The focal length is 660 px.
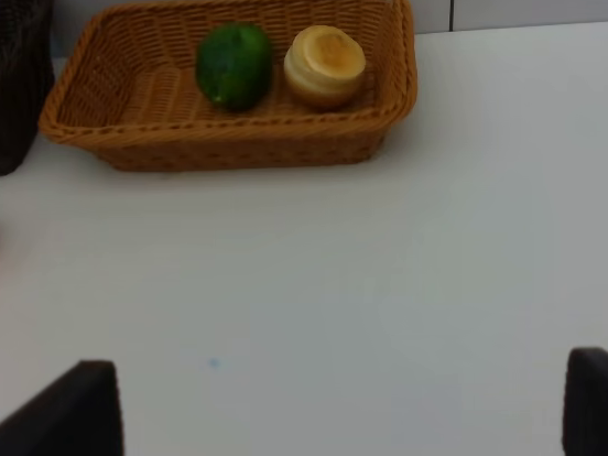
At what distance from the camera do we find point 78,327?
1.545ft

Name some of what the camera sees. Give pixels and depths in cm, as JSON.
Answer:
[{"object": "tan basket", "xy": [231, 155], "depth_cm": 53.5}, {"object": "dark basket", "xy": [0, 72], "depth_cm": 53.1}]

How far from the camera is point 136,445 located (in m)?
0.406

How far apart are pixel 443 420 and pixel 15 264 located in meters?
0.340

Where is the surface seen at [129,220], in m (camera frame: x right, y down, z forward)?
(-0.140, -0.006, 0.536)

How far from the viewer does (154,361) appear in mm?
443

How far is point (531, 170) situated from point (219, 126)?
24.4 centimetres

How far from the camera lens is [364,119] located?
1.584 ft

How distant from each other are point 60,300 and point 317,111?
0.256 m

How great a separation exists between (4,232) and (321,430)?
31.4 centimetres

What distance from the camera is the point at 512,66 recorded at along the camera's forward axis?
61.0cm

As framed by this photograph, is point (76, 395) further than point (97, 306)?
No

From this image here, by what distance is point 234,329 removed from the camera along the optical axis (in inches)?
17.79

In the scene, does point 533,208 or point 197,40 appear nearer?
point 533,208

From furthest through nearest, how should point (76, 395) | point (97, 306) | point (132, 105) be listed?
point (132, 105) → point (97, 306) → point (76, 395)

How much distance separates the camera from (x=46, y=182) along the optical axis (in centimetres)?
58.1

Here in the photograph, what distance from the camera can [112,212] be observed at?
54.5cm

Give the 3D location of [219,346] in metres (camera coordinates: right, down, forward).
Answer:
(-0.056, 0.079, 0.445)
